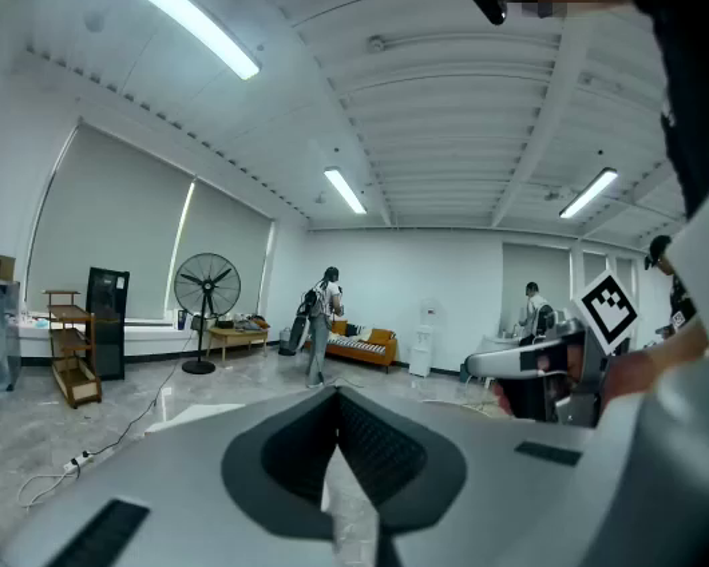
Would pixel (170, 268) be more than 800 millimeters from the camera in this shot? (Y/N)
Y.
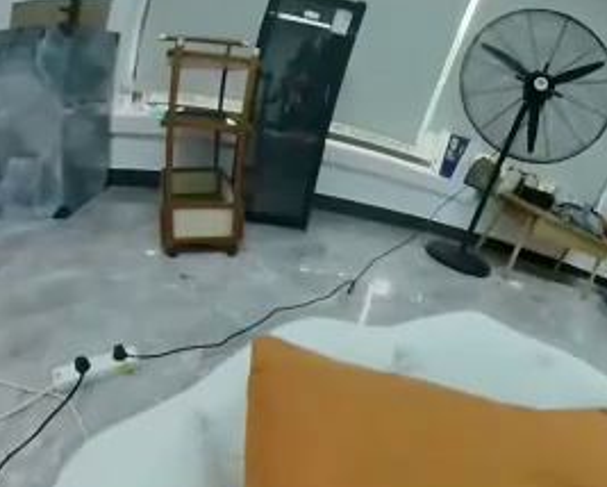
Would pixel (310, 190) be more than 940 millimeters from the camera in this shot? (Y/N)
Y.
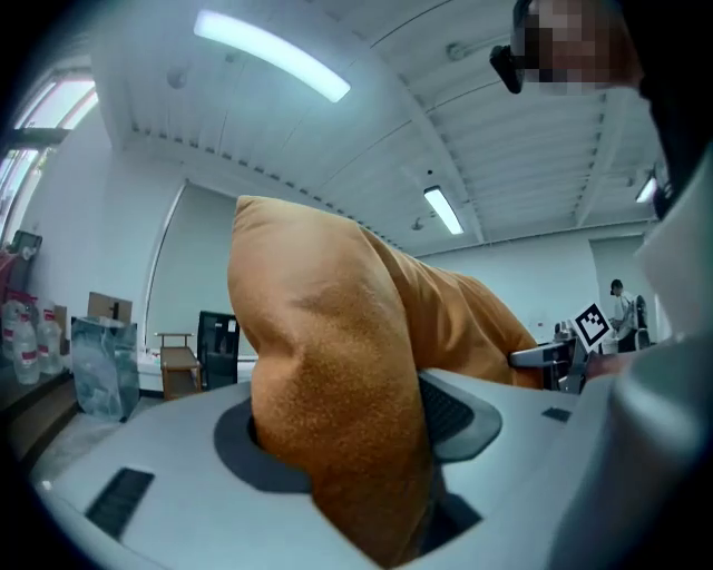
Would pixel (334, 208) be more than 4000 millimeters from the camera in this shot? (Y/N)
N.
